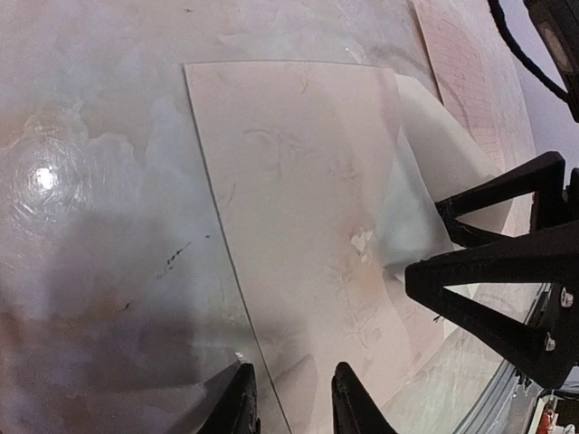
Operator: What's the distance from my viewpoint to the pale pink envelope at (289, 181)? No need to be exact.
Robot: 11 centimetres
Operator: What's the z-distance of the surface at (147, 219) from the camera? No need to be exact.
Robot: 8 centimetres
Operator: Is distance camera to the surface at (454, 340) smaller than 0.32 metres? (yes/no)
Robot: Yes
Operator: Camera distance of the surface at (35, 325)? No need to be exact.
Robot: 6 centimetres
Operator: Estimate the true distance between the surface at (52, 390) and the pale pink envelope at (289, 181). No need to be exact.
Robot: 10 centimetres
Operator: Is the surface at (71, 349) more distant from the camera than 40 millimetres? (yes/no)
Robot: Yes
